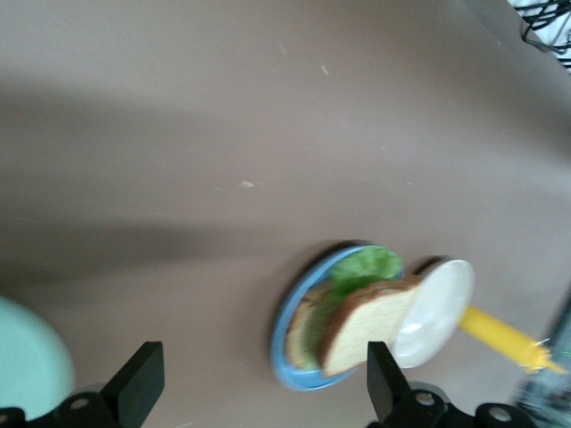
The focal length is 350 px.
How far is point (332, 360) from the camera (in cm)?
38.9
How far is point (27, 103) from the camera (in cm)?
19.0
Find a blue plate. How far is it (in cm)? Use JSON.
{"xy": [300, 379], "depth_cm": 42.5}
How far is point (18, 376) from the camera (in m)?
0.23
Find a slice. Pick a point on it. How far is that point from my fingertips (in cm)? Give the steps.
Where the fingertips would meet: at (266, 348), depth ≈ 16.4 cm
Slice: at (371, 314), depth ≈ 39.5 cm
Ahead = object depth - fingertip depth = 39.5 - 16.4 = 23.1 cm
Right of the fingertips ≈ 10.6 cm
Down from the fingertips ≈ 4.8 cm
Total distance = √(ahead² + right² + down²) = √(23.1² + 10.6² + 4.8²) = 25.9 cm
